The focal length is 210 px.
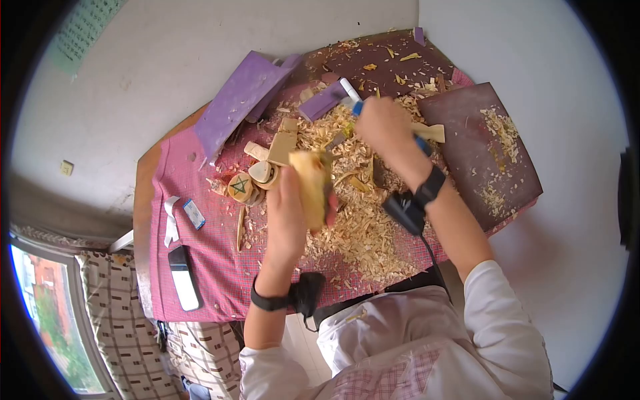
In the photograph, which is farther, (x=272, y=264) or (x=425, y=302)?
(x=425, y=302)

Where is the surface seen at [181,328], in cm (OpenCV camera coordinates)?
(-73.9, 68.3, 72.1)

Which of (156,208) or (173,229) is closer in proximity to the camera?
(173,229)

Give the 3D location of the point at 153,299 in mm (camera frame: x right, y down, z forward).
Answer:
(-482, 289, 381)

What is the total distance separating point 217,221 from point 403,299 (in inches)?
17.24

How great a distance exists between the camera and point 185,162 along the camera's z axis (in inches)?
18.19

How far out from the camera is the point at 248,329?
0.254 meters

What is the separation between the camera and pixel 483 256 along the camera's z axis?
22.3cm

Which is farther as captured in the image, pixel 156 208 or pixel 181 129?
pixel 181 129

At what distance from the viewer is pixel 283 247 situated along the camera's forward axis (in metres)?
0.207

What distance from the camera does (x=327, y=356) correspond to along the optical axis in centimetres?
42.1

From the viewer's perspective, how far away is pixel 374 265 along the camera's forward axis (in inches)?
11.89

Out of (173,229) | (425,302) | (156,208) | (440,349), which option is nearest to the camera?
(440,349)

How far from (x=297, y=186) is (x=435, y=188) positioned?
0.174 meters

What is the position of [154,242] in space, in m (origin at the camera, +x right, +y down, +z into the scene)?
(-0.470, 0.122, 0.420)

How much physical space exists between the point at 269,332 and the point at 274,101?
1.505 ft

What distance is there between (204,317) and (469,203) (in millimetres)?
574

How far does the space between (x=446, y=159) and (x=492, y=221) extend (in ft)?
0.481

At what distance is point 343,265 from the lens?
12.31 inches

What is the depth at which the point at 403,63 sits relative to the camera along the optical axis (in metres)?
0.380

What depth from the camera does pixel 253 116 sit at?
0.386 m

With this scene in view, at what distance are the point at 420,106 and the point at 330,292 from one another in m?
0.370

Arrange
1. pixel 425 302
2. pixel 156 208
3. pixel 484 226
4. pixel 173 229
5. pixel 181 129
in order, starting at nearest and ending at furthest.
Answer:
pixel 484 226 → pixel 425 302 → pixel 173 229 → pixel 156 208 → pixel 181 129
